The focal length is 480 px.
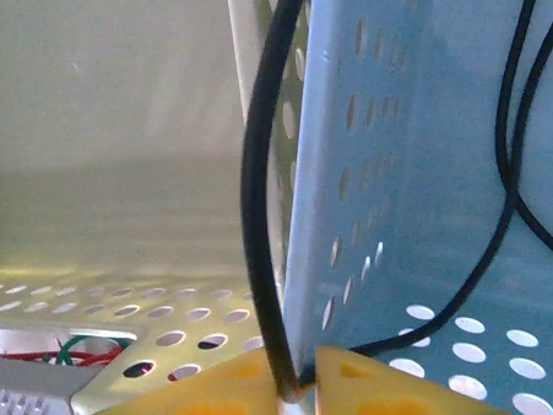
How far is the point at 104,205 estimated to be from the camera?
21.5 cm

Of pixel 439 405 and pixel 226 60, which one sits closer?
pixel 439 405

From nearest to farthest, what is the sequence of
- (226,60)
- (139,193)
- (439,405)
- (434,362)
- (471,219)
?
(439,405) → (434,362) → (471,219) → (226,60) → (139,193)

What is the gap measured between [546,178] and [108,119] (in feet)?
0.548

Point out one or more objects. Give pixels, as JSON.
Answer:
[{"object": "black strand", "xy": [256, 170]}]

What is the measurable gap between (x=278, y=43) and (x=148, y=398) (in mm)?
56

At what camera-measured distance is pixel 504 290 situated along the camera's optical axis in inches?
6.16

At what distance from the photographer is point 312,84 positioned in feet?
0.277

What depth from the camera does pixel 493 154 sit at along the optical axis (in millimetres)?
147

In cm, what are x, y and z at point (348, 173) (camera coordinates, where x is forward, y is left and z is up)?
(10.3, -1.6, 0.7)

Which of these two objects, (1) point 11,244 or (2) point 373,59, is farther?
(1) point 11,244

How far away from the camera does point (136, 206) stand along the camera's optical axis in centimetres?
20.8

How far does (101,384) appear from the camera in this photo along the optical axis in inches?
5.20

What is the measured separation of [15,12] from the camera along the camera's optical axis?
21.2cm

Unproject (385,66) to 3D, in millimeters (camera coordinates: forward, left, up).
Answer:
(114, -26, 34)

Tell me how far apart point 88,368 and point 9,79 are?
14.8 centimetres

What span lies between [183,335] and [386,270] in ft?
0.230

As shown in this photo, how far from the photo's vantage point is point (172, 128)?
0.193 metres
